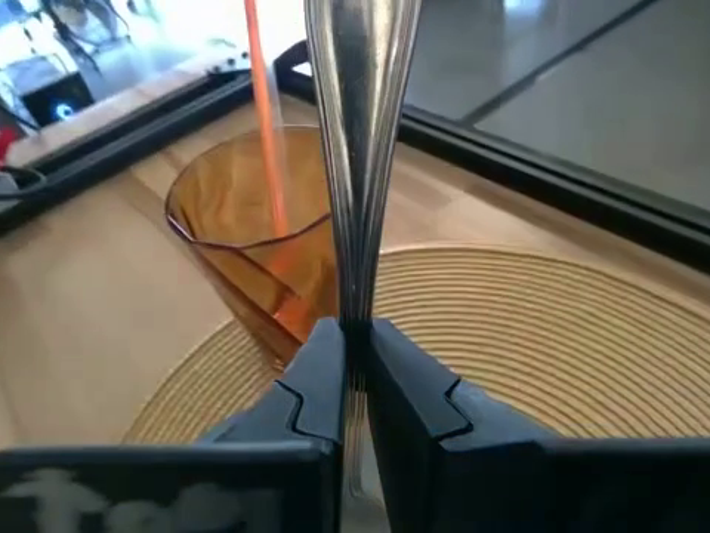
**Question:** Which one is less deep in the scene, pixel (519, 107) or pixel (648, 236)? Return JSON.
**Answer:** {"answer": "pixel (648, 236)"}

**Question:** From the camera, how far is pixel (468, 324) (centimeters)? Roughly is fine. Return JSON.
**Answer:** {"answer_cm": 28}

**Question:** Who is nearer to the camera, pixel (324, 433) or pixel (658, 175)? Return JSON.
**Answer:** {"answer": "pixel (324, 433)"}

**Question:** Find the depth of pixel (259, 33). Use centimeters. Roughly is fine. Return JSON.
**Answer:** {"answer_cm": 22}

**Question:** For this image, determine the depth of pixel (484, 511). Use centimeters. Roughly is fine. Return JSON.
**Answer:** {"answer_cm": 5}

